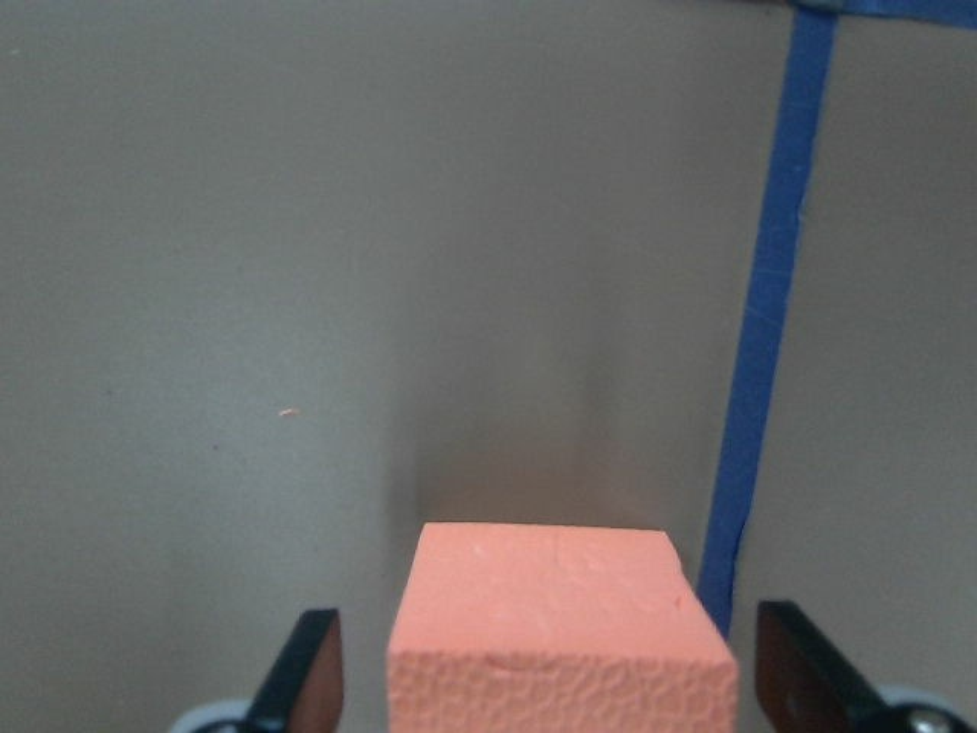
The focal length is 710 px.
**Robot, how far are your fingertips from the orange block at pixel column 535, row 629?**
It's 0.038 meters.

